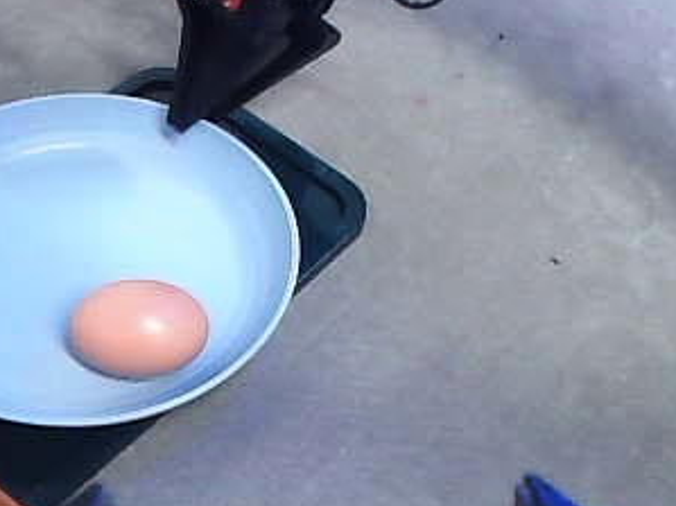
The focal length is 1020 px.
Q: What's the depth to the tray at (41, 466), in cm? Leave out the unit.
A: 44.1
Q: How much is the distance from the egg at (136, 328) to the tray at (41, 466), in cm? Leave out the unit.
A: 7.1
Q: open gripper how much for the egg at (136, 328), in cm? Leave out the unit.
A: 4.4
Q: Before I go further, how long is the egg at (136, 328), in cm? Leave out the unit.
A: 6.2
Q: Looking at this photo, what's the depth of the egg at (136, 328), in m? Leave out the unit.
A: 0.458
